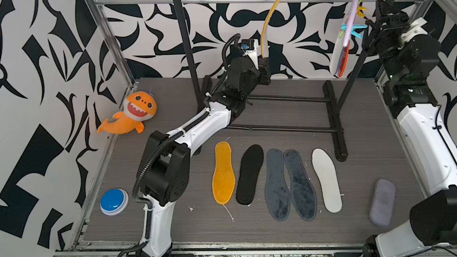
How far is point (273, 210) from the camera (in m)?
0.857
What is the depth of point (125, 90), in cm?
125.7
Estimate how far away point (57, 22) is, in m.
0.789
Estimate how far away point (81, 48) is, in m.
0.917
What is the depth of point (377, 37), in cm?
62.2
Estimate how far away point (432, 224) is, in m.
0.450
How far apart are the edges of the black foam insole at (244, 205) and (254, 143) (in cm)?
23.5
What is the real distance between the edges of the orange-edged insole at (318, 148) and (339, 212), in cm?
22.8
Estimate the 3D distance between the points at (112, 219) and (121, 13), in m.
0.745
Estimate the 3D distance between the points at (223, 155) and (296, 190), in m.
0.286
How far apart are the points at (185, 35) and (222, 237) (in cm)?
63.1
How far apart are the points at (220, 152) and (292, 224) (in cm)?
34.8
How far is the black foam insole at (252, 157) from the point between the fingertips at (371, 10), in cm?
60.6
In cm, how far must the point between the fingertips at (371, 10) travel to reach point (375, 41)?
10.4
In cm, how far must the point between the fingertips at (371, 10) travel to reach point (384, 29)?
11.4
